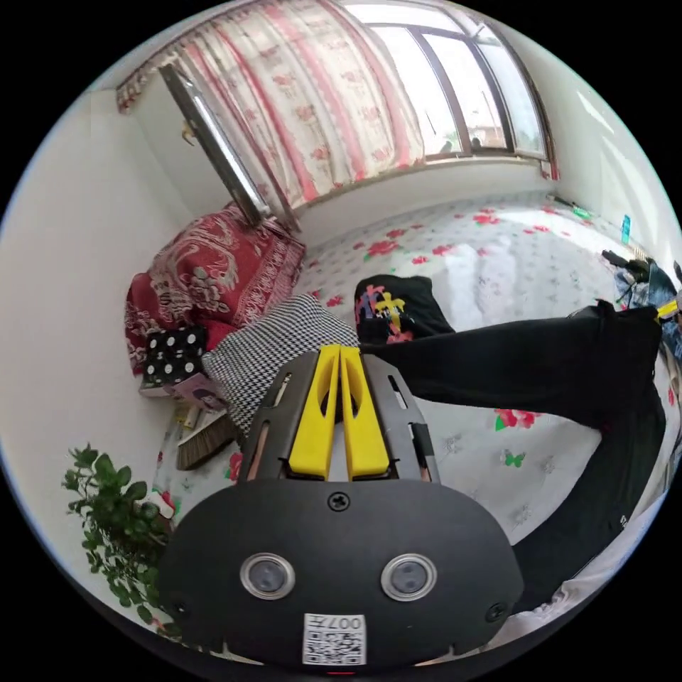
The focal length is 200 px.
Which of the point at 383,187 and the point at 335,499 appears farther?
the point at 383,187

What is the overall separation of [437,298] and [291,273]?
39.45 inches

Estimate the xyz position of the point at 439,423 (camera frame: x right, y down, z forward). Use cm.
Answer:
(23.9, 19.0, 44.0)

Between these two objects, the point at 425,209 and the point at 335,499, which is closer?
the point at 335,499

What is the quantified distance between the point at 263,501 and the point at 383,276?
798mm

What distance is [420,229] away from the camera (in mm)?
1171

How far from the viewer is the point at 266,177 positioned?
111.1cm

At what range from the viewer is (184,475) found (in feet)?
1.891

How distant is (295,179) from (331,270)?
829mm

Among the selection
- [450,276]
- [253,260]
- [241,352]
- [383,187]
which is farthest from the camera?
[383,187]

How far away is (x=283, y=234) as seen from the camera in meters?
1.354

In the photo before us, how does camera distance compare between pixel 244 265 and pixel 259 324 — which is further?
pixel 244 265

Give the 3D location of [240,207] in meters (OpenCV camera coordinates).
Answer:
(-0.619, -0.834, 0.940)

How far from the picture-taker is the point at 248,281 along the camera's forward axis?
2.950 ft

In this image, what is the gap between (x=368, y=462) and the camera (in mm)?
61

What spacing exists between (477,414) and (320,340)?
0.436 meters

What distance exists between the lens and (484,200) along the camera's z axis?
1.205m

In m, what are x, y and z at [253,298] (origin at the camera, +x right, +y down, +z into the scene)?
(-0.433, -0.233, 0.893)

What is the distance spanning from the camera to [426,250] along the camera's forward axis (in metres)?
0.980

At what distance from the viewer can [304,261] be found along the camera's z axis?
1487 mm

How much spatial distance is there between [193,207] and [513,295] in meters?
2.234

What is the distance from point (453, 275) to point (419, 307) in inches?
13.98

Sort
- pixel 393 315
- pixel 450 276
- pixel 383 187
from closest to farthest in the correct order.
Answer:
pixel 393 315 < pixel 450 276 < pixel 383 187
